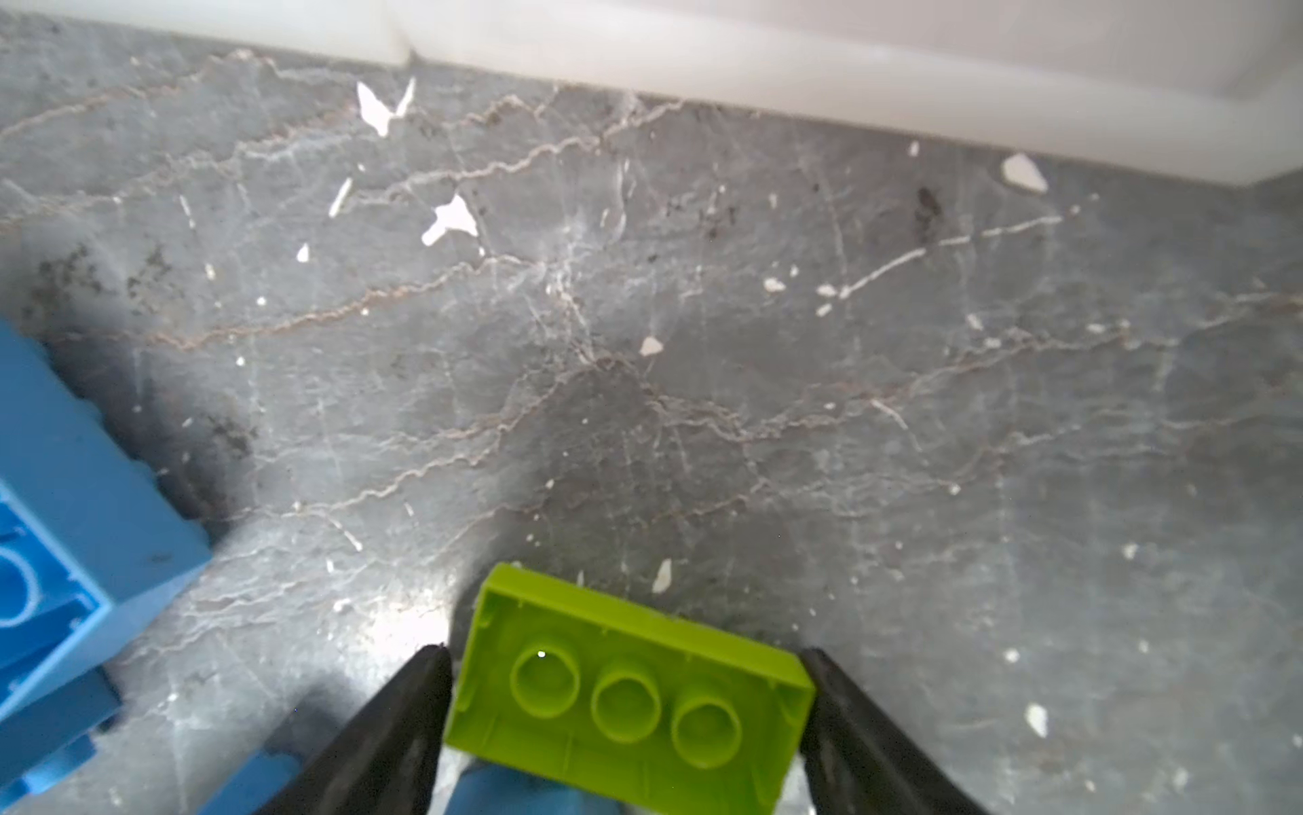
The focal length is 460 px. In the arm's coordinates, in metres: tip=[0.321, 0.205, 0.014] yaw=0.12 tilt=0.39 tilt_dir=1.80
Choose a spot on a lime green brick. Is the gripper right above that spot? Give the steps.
Lime green brick: pixel (608, 697)
Where the gripper would land: (618, 667)
Error right in the picture ~ -0.002 m
Error up in the picture ~ -0.001 m
Picture right, in the arm's axes = (cos(yaw), sin(yaw)) = (cos(0.12), sin(0.12)) = (0.993, 0.120)
Picture up, in the arm's axes = (-sin(yaw), cos(yaw)) = (-0.120, 0.993)
Move = error right * picture right + error up * picture up = -0.002 * (0.993, 0.120) + (-0.001) * (-0.120, 0.993) = (-0.002, -0.001) m
New position = tip + move = (0.321, 0.205) + (-0.002, -0.001) = (0.319, 0.204) m
Length of the move = sqrt((-0.002)**2 + (-0.001)**2) = 0.002 m
Lined up (within 0.02 m)? 0.002 < 0.02, so yes
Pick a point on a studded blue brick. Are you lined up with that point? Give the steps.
Studded blue brick: pixel (102, 553)
Where the gripper would land: (618, 667)
Error right in the picture ~ -0.088 m
Error up in the picture ~ 0.029 m
Picture right, in the arm's axes = (cos(yaw), sin(yaw)) = (cos(0.12), sin(0.12)) = (0.993, 0.120)
Picture up, in the arm's axes = (-sin(yaw), cos(yaw)) = (-0.120, 0.993)
Move = error right * picture right + error up * picture up = -0.088 * (0.993, 0.120) + 0.029 * (-0.120, 0.993) = (-0.091, 0.018) m
New position = tip + move = (0.321, 0.205) + (-0.091, 0.018) = (0.230, 0.223) m
Length of the move = sqrt((-0.091)**2 + 0.018**2) = 0.093 m
Lined up (within 0.02 m)? 0.093 >= 0.02, so no
